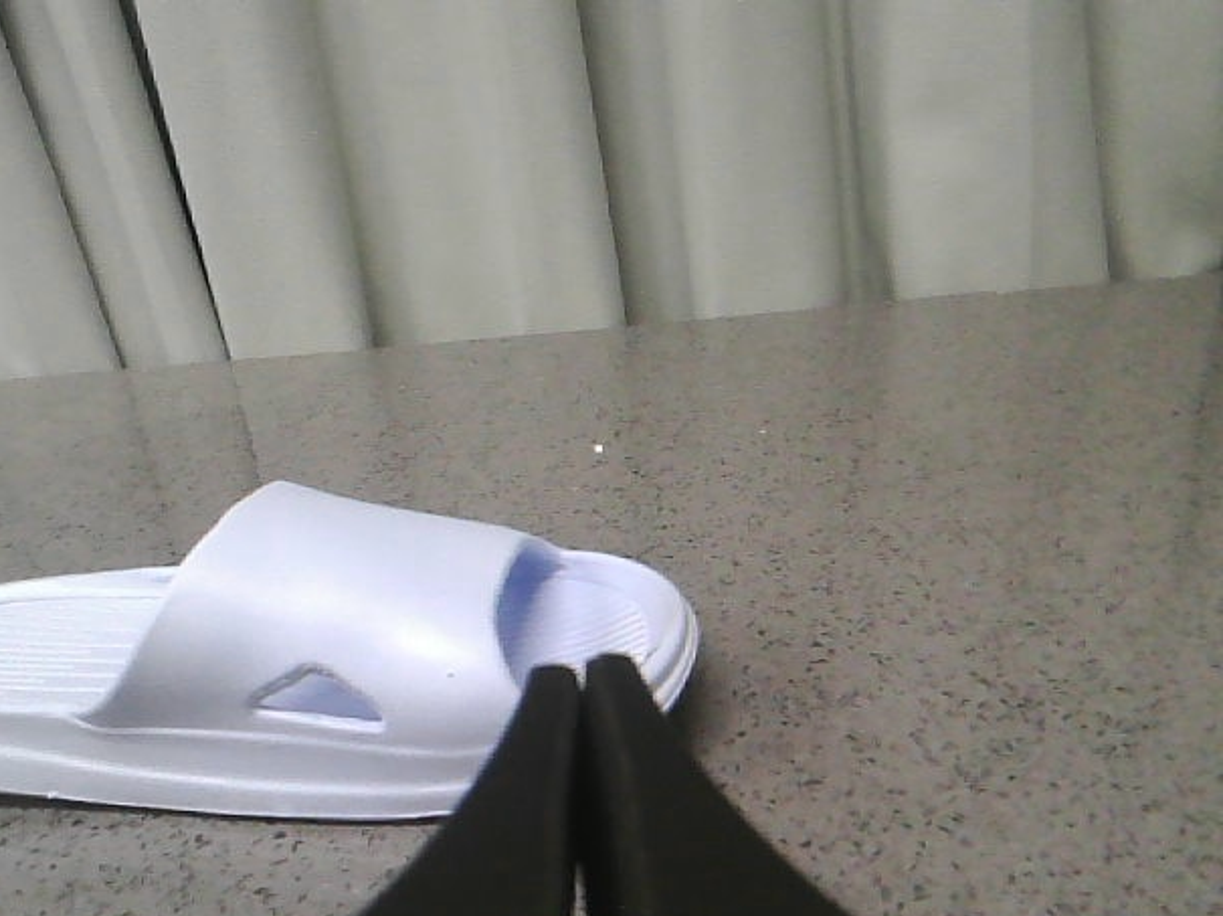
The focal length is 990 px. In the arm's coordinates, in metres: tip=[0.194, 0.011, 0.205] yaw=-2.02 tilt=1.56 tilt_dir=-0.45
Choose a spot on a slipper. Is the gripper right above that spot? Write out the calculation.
Slipper: pixel (314, 648)
Going straight down, the gripper lands: below the picture
Error right in the picture ≈ -0.068 m
Error up in the picture ≈ 0.104 m
Picture right, in the arm's axes = (cos(yaw), sin(yaw)) = (cos(-2.02), sin(-2.02)) = (-0.434, -0.901)
Picture up, in the arm's axes = (-sin(yaw), cos(yaw)) = (0.901, -0.434)
Move = error right · picture right + error up · picture up = -0.068 · (-0.434, -0.901) + 0.104 · (0.901, -0.434) = (0.123, 0.016) m
Target = tip + move = (0.194, 0.011) + (0.123, 0.016) = (0.317, 0.027) m
Distance to move = √(0.123² + 0.016²) = 0.124 m
Lined up (within 0.02 m)? 0.124 ≥ 0.02, so no
